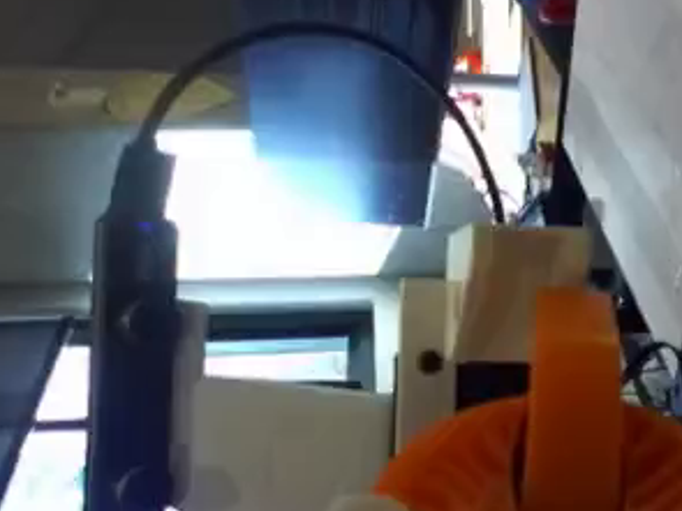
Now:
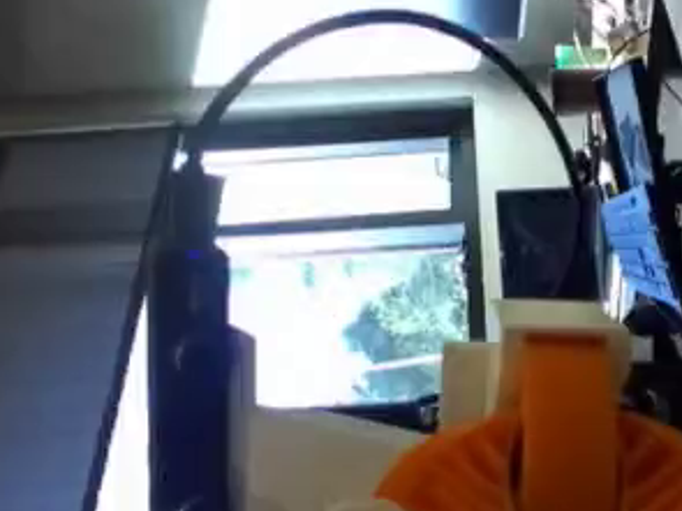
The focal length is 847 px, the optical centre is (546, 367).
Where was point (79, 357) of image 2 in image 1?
out of view
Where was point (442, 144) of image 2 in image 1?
[341, 343]
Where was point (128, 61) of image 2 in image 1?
[25, 256]
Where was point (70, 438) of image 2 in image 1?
out of view
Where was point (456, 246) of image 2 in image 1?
hidden
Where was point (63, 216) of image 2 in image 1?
out of view
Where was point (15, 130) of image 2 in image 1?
out of view
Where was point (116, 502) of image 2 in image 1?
out of view
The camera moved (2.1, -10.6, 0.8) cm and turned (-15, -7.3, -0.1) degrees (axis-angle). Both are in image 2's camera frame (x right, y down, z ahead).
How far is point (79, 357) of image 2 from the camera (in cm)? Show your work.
Same point in image 1: out of view, so can't triangulate
Depth ~ 266.7 cm
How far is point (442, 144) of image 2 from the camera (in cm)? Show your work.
Same point in image 1: (341, 343)
Lens distortion: small
With the camera's turn undone = (341, 343) rotated by (15, 7.3, 0.1) degrees = (447, 117)
Disparity in y = 117 - 144 = -27 px
Pixels from centre = 117 - 367 = -250 px
Depth = (focal length * move down - pixels from centre * move ahead) / disparity = (847 * (-10.6) - (-250) * 0.8) / (-27) = (-8978.2 - (-200)) / (-27) = -8778.2 / (-27) = 325.1 cm
